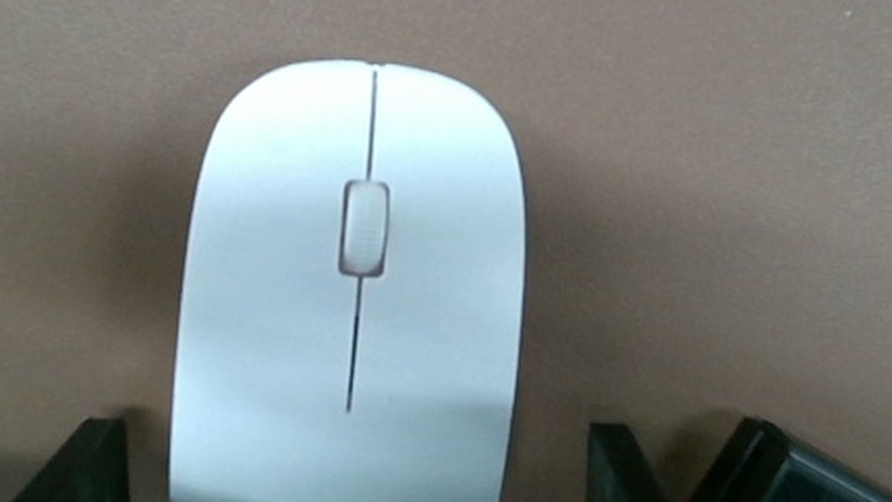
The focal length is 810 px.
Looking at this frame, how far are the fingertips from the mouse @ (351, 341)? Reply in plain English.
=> Looks like 0.033 metres.
